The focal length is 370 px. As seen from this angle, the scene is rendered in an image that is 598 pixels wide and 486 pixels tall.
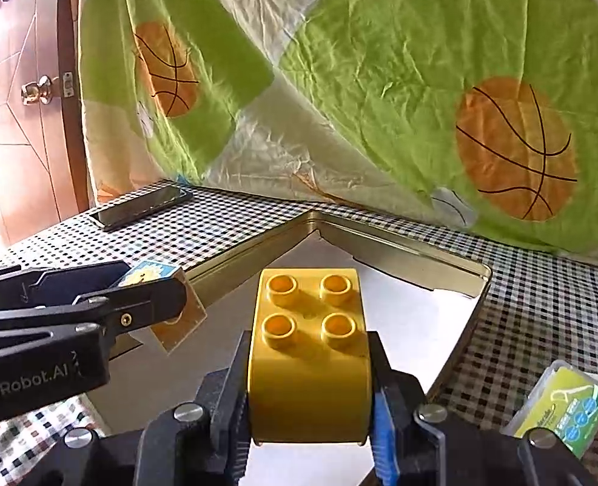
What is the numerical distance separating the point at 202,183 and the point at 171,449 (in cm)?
54.5

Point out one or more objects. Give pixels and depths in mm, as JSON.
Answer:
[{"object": "green packet", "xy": [567, 408], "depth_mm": 159}]

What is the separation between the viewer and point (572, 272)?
367 millimetres

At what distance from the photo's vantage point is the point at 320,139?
48.4 cm

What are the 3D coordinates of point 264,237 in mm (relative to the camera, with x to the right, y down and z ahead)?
(-32, -5, 346)

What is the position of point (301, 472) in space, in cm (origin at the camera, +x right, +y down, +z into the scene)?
(0.1, 12.6, 17.8)

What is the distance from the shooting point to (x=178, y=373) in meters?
0.241

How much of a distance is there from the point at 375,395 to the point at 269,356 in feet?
0.094

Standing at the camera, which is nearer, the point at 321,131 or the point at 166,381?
the point at 166,381

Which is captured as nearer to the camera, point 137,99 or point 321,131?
point 321,131

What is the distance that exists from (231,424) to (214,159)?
20.31 inches

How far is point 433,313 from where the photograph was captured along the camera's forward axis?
30.6 centimetres

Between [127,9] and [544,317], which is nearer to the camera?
[544,317]

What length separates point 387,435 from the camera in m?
0.072

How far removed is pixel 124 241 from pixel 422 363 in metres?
0.373

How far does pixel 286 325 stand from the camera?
97mm

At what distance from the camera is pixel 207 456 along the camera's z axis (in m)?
0.068

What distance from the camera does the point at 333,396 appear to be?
86 millimetres
